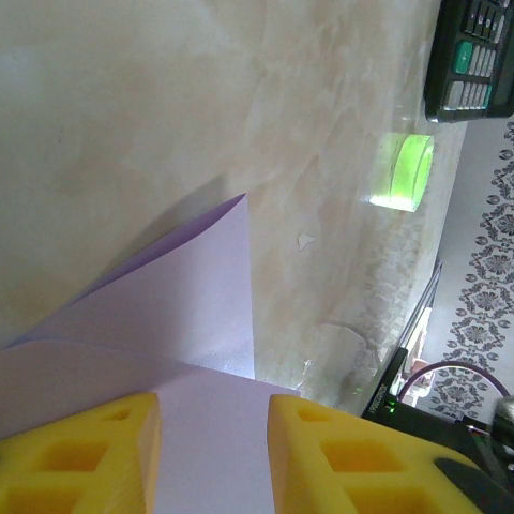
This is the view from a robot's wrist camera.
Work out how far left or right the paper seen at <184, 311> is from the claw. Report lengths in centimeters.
0.7 centimetres to the left.

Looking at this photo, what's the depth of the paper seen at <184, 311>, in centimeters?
10.4 centimetres.

